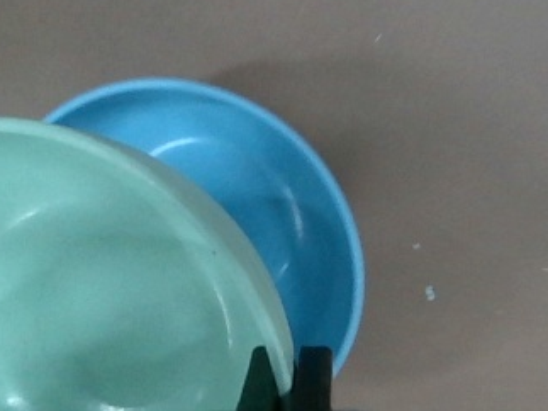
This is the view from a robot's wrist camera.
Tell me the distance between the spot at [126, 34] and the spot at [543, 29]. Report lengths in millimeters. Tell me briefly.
Close to 162 mm.

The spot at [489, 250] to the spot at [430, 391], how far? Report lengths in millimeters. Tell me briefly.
Around 65 mm, point to point.

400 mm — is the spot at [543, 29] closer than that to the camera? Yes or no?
Yes

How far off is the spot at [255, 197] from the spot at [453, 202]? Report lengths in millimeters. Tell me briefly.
Just about 78 mm.

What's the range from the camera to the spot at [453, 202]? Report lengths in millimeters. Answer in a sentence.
The depth is 255 mm.

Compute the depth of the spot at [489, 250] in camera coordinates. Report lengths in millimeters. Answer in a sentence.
It's 257 mm away.

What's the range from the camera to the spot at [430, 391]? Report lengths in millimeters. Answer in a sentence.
It's about 276 mm away.

